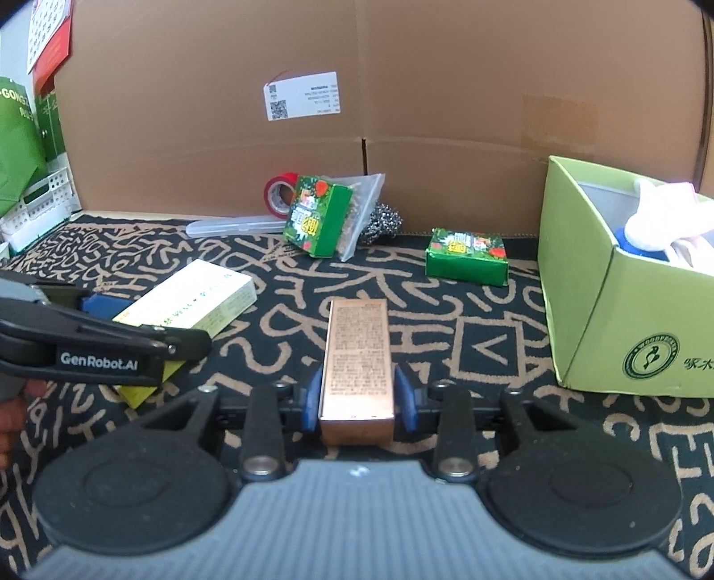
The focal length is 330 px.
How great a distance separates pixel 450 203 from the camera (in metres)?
0.277

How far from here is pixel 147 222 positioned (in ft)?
1.305

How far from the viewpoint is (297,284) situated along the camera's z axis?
25.0cm

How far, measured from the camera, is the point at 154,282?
27.2 cm

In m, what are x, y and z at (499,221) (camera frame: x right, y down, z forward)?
(0.123, -0.070, 0.272)

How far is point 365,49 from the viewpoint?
216mm

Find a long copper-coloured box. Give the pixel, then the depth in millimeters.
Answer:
(357, 353), 131 millimeters

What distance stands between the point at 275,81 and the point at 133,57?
247 mm

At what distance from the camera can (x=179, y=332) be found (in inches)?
6.67

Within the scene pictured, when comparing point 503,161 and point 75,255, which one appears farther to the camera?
point 75,255

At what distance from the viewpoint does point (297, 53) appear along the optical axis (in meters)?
0.231

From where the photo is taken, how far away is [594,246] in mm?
131

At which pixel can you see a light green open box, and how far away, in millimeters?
(594,286), 129 millimeters

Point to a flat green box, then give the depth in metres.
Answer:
(467, 257), 0.234 metres

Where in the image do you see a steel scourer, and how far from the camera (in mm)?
[385, 221], 285 mm

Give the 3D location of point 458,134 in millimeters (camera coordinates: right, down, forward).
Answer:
(79, -134, 238)

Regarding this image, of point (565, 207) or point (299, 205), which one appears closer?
point (565, 207)

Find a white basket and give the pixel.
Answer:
(40, 201)

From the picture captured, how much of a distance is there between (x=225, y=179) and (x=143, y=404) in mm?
266

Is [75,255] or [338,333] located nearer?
[338,333]

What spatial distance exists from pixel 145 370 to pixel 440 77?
0.278 metres
